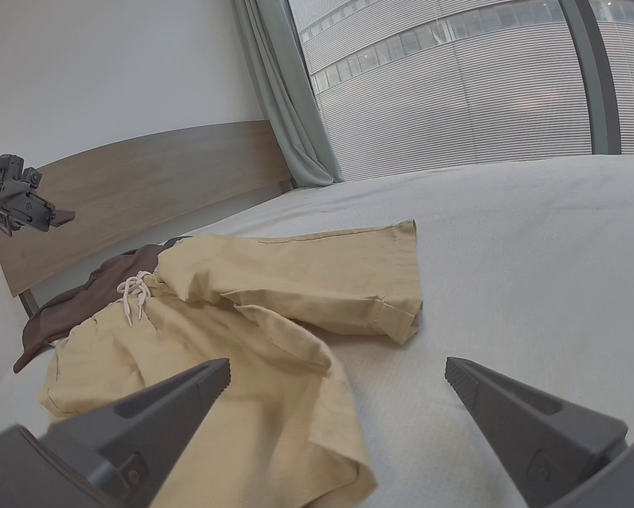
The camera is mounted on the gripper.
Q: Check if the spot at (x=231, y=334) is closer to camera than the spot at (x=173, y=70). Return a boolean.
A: true
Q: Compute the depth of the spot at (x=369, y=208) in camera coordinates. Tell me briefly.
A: About 49.7cm.
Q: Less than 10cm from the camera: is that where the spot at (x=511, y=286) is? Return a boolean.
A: false
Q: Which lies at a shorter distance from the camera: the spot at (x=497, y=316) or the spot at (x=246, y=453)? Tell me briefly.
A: The nearer one is the spot at (x=246, y=453).
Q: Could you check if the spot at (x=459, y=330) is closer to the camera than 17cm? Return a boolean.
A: true
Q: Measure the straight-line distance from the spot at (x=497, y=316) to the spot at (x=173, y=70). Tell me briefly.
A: Roughly 149.3cm in a straight line.
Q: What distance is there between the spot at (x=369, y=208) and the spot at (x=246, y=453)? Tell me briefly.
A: Approximately 47.5cm.
